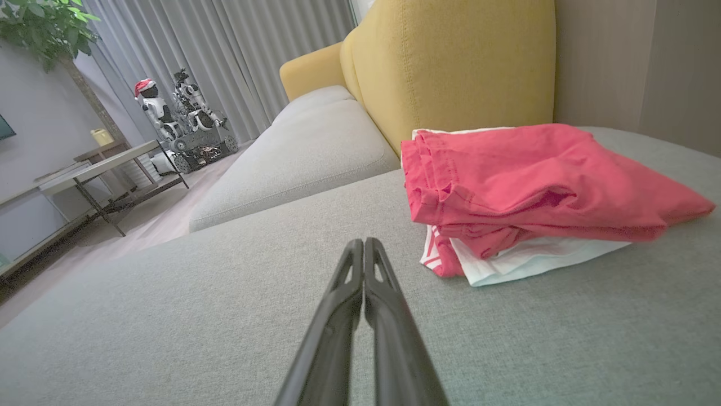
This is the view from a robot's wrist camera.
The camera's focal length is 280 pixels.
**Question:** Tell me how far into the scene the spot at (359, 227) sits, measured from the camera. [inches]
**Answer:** That's 12.5 in.

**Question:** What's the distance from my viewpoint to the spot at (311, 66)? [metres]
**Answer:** It's 2.589 m away.

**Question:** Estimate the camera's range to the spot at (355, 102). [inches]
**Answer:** Maybe 54.8 in.

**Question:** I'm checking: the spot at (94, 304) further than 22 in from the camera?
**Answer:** No

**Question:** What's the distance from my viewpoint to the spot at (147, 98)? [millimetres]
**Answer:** That's 3060 mm.

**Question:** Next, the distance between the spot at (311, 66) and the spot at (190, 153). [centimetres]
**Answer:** ~163.9 cm

